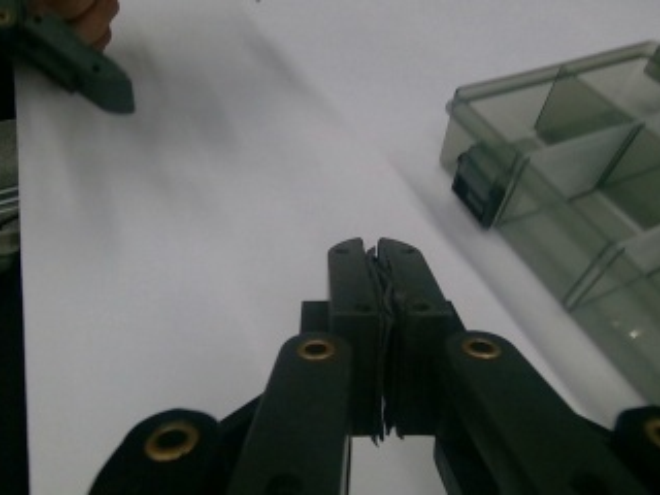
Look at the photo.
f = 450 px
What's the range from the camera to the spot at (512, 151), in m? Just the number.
0.176
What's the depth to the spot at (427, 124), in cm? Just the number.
25.5
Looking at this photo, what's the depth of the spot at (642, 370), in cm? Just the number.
15.0
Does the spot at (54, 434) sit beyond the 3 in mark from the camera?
Yes
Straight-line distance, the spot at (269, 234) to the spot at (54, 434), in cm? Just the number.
10.9
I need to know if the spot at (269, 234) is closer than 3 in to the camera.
No
